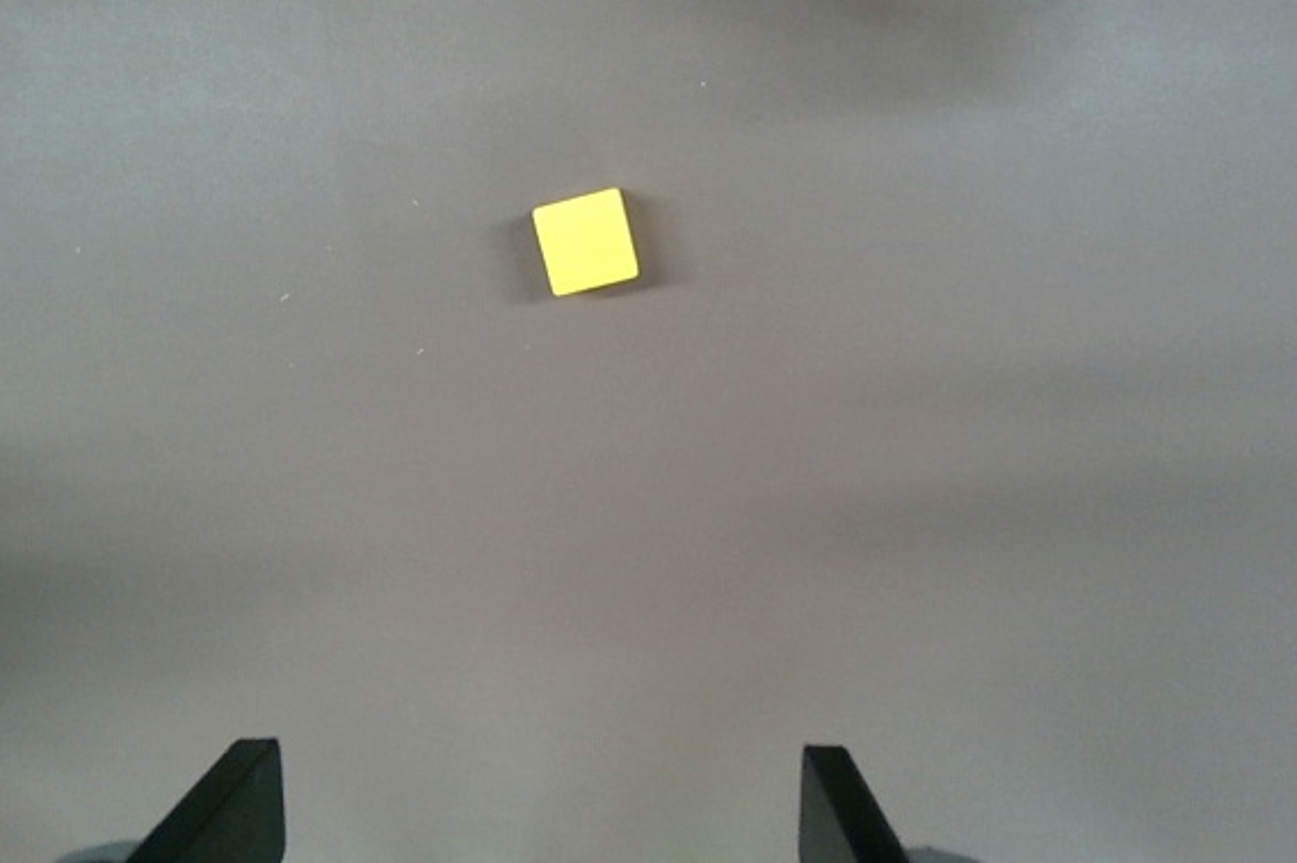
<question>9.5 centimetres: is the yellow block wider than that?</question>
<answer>no</answer>
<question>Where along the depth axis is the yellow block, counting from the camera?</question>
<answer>~49.1 centimetres</answer>
